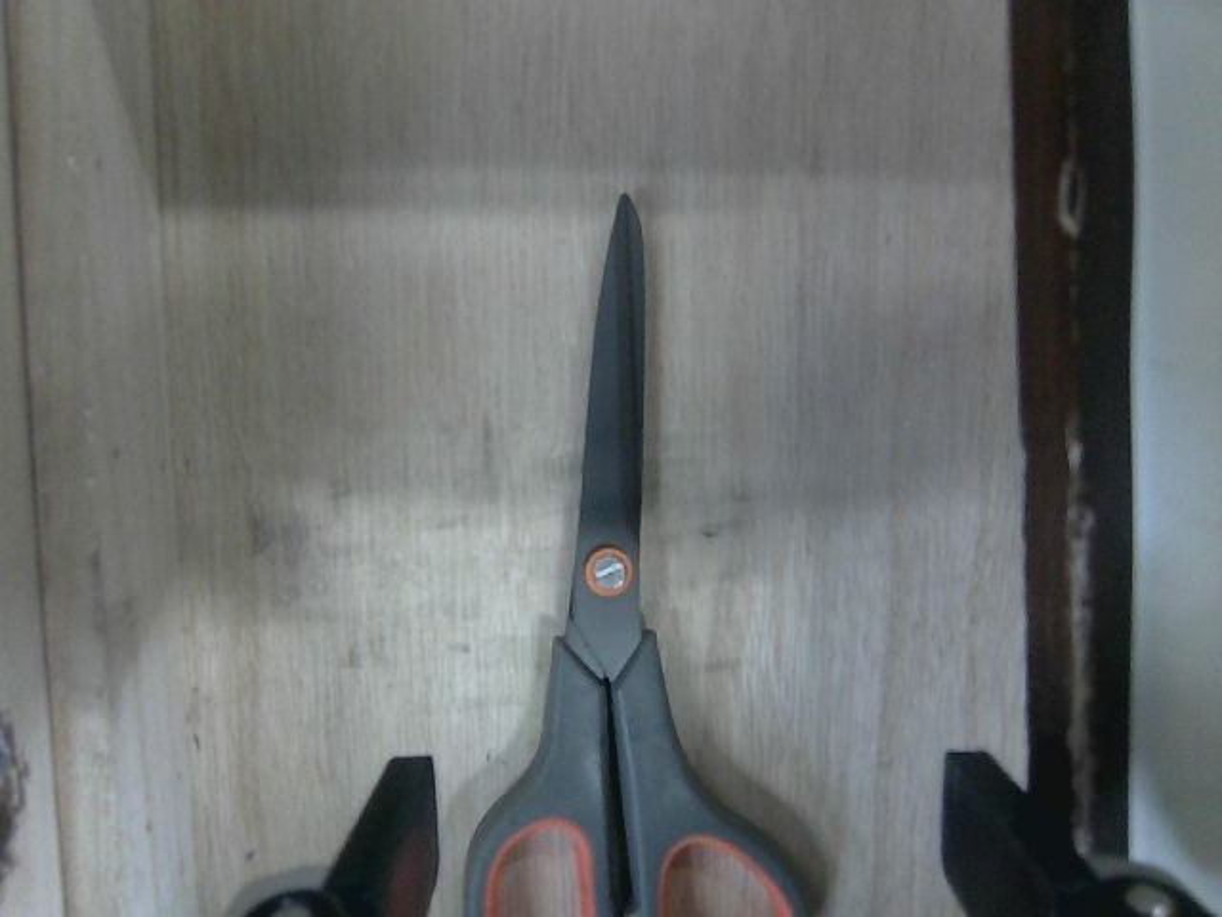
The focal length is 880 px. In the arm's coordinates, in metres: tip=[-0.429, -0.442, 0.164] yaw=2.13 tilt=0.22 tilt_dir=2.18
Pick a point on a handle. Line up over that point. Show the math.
Handle: at (673, 816)
Going straight down, the gripper lands at: (639, 710)
Error right in the image ≈ 0.007 m
Error up in the image ≈ -0.024 m
Image right, in the arm's axes = (cos(yaw), sin(yaw)) = (cos(2.13), sin(2.13)) = (-0.531, 0.848)
Image up, in the arm's axes = (-sin(yaw), cos(yaw)) = (-0.848, -0.531)
Move = error right × image right + error up × image up = 0.007 × (-0.531, 0.848) + (-0.024) × (-0.848, -0.531) = (0.017, 0.019) m
New position = tip + move = (-0.429, -0.442) + (0.017, 0.019) = (-0.412, -0.423) m
Length of the move = √(0.017² + 0.019²) = 0.025 m
Already lined up (within 0.02 m)? 0.025 ≥ 0.02, so no
